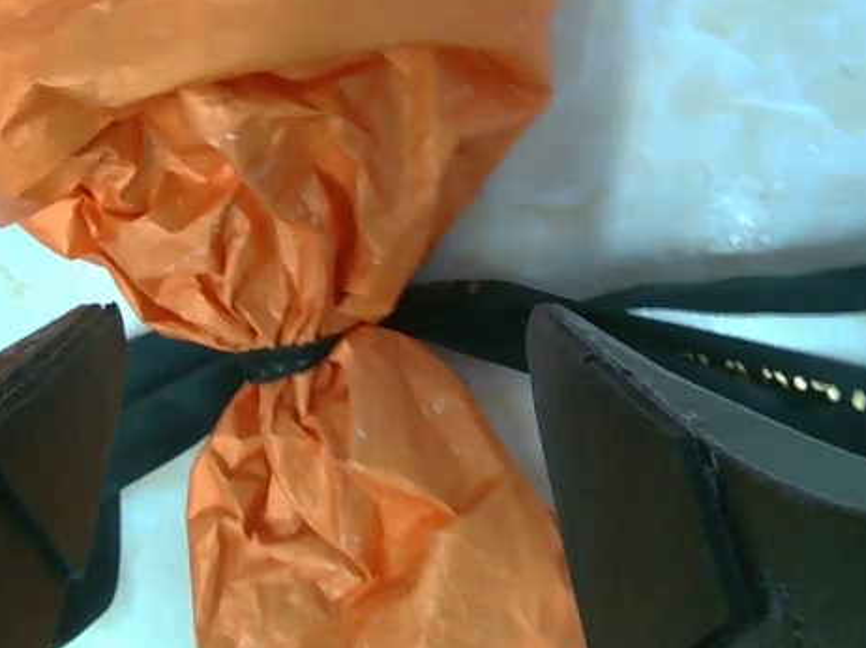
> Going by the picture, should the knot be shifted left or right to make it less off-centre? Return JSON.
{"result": "right"}
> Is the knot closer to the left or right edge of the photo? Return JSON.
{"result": "left"}
